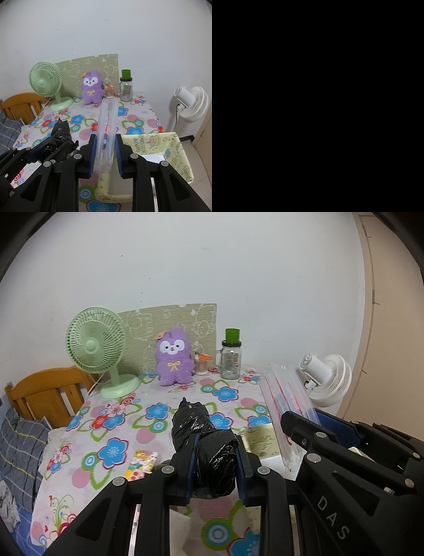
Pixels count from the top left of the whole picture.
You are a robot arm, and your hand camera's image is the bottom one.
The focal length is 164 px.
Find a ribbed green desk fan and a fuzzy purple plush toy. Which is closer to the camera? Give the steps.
Ribbed green desk fan: pixel (96, 344), depth ≈ 36.7 cm
Fuzzy purple plush toy: pixel (173, 358), depth ≈ 55.9 cm
Depths: 36.7 < 55.9
Answer: ribbed green desk fan
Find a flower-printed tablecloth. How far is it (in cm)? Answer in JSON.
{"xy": [114, 423], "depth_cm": 40.0}
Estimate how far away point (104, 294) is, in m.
0.457
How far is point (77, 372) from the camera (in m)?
0.551
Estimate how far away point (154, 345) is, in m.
0.634
